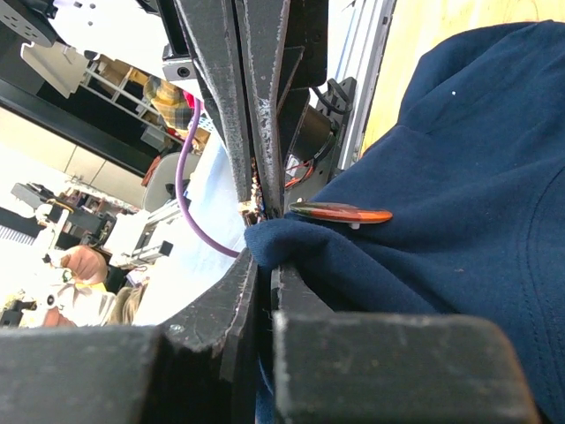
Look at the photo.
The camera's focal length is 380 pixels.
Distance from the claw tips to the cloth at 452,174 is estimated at 18.2 cm.
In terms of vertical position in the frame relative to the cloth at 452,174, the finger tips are further down.
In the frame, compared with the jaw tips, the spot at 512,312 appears lower.
